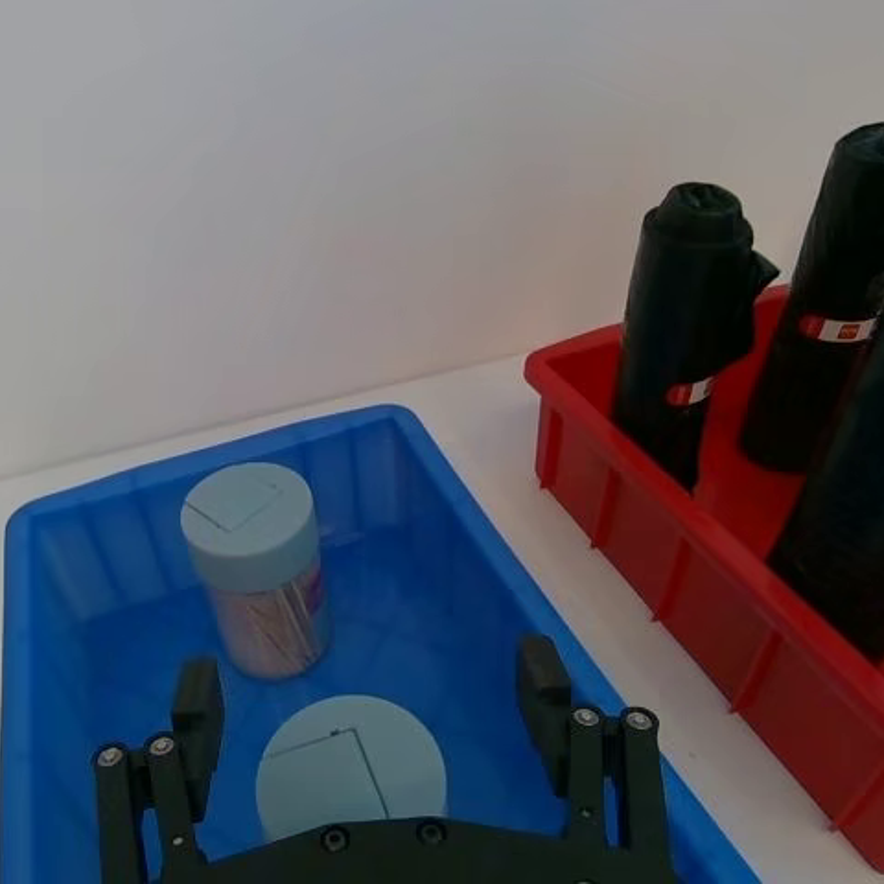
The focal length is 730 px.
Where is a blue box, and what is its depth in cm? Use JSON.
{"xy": [435, 603], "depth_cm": 32.2}
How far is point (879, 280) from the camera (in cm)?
29.3
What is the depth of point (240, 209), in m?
0.374
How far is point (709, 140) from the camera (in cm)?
43.4
